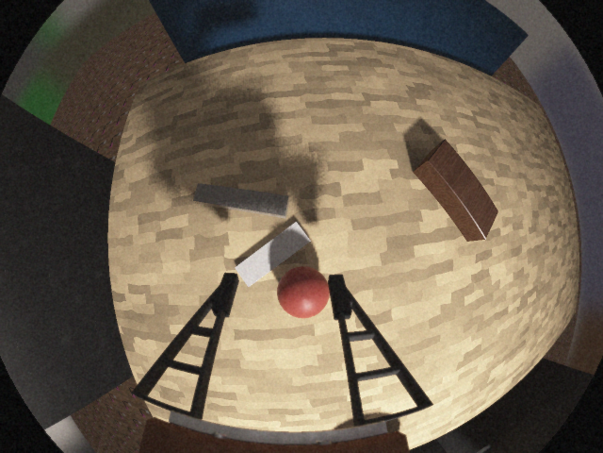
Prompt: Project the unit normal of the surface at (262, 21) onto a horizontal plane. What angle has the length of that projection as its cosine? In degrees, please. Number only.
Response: 0

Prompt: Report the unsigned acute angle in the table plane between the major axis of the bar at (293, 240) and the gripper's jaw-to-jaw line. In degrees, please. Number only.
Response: 37

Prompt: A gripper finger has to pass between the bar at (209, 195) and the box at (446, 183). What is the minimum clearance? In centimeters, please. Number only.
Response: 12.7

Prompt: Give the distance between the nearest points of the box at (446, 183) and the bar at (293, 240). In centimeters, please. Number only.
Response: 12.5

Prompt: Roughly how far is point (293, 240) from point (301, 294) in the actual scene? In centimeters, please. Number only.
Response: 5.2

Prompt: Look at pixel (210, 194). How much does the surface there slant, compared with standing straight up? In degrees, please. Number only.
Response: 90

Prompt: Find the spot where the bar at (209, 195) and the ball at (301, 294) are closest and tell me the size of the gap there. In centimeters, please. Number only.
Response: 4.2

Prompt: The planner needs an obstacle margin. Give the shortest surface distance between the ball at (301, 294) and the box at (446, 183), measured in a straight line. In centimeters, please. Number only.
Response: 13.5

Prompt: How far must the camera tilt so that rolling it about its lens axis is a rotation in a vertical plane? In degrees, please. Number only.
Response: 83

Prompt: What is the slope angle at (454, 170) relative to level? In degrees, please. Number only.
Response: 0

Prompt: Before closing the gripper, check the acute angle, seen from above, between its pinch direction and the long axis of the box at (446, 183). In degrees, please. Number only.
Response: 46

